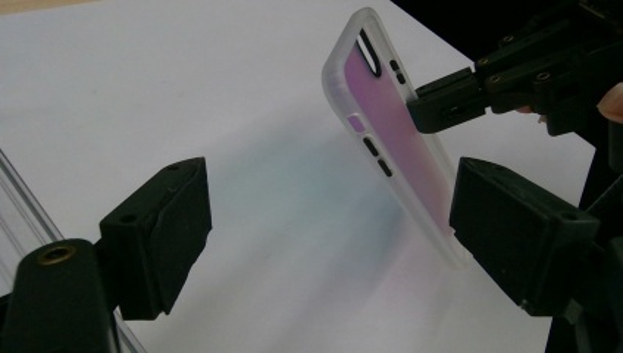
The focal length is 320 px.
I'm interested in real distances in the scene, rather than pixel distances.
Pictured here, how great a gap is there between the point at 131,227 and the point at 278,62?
1.022ft

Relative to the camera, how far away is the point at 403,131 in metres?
0.176

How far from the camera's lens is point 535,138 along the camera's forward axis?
42.9 centimetres

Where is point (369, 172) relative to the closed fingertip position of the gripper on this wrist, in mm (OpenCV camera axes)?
(44, -6, 184)

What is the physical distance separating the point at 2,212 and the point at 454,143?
39.1 centimetres

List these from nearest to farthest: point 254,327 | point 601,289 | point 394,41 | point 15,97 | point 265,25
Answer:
point 601,289, point 254,327, point 15,97, point 265,25, point 394,41

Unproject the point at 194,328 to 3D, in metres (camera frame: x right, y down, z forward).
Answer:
(-0.067, 0.087, 0.182)

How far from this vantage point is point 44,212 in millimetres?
191

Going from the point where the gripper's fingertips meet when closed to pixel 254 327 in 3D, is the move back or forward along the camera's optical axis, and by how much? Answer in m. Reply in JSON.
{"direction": "forward", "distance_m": 0.081}

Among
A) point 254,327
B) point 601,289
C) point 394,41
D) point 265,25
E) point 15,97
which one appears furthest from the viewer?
point 394,41

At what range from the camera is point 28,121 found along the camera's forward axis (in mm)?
220

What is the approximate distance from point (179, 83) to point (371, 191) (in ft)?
0.644

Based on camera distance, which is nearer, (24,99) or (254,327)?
(254,327)

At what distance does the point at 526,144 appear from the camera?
41.2 cm

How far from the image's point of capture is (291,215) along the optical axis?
0.244m

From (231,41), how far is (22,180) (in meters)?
0.226

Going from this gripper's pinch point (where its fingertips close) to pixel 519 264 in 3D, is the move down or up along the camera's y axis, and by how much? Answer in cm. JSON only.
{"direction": "down", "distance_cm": 1.9}

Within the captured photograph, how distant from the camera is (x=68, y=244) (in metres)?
0.067

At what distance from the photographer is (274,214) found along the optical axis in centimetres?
24.0

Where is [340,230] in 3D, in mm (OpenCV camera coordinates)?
(23, 42, 251)

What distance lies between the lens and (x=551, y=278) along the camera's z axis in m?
0.070

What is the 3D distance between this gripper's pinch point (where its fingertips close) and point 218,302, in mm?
130

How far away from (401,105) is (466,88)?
35 mm

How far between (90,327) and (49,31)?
12.84 inches

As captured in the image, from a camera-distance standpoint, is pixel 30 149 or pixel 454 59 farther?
pixel 454 59

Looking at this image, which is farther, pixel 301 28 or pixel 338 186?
pixel 301 28

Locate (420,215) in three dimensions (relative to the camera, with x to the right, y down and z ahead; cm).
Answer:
(5.4, 1.9, 15.8)
